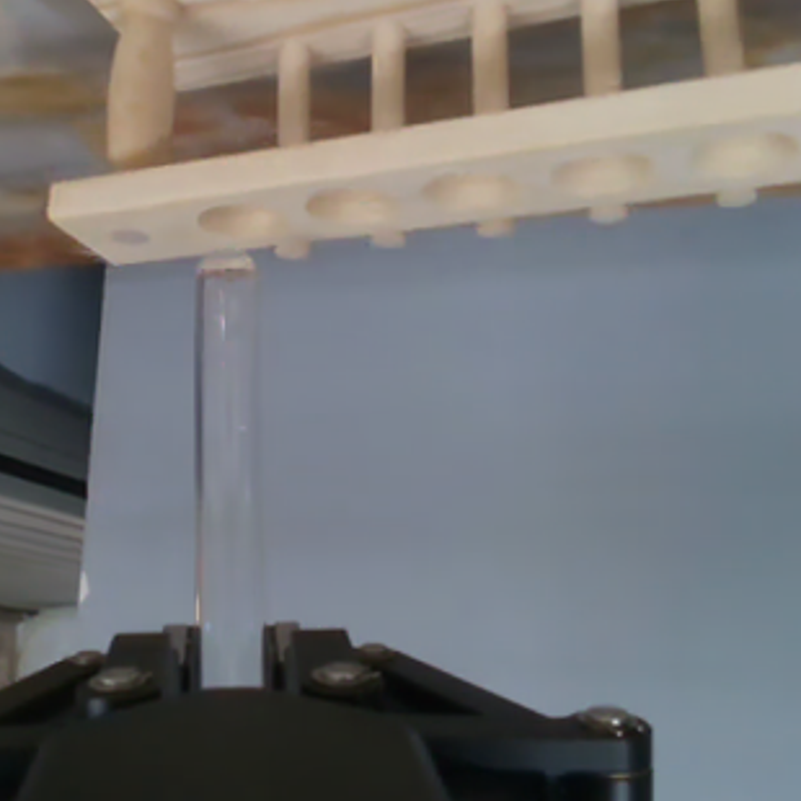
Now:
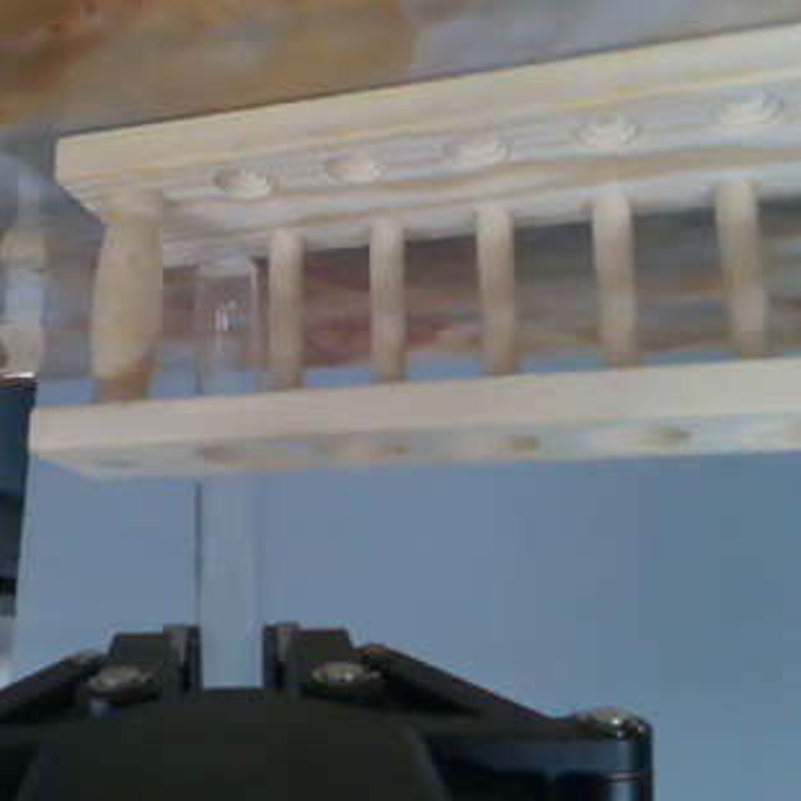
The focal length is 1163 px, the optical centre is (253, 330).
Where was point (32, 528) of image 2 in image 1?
[106, 418]
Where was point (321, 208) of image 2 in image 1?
[324, 9]
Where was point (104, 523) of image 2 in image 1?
[174, 411]
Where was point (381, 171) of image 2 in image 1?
out of view
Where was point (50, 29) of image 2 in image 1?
out of view
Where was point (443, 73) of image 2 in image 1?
out of view
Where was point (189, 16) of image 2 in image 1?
out of view
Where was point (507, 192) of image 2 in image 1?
out of view
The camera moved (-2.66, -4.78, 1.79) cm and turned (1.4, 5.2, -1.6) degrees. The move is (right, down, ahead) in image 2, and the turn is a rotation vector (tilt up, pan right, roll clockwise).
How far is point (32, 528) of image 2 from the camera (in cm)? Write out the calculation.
Match in image 1: (106, 418)
Lens distortion: small
Without the rotation = (106, 418) rotated by (-1.4, -5.2, 1.6) degrees = (-6, 443)
Disparity in y = 443 - 528 = -85 px
Pixels from centre = 443 - 330 = 113 px
Depth = (focal length * move down - pixels from centre * move ahead) / disparity = (1163 * (-4.78) - 113 * 1.79) / (-85) = (-5559.14 - 202.27) / (-85) = -5761.41 / (-85) = 67.8 cm
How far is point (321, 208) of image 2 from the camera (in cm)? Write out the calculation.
Match in image 1: (324, 9)
Lens distortion: small
Without the rotation = (324, 9) rotated by (-1.4, -5.2, 1.6) degrees = (227, 41)
Disparity in y = 41 - 208 = -167 px
Pixels from centre = 41 - 330 = -289 px
Depth = (focal length * move down - pixels from centre * move ahead) / disparity = (1163 * (-4.78) - (-289) * 1.79) / (-167) = (-5559.14 - (-517.31)) / (-167) = -5041.83 / (-167) = 30.2 cm
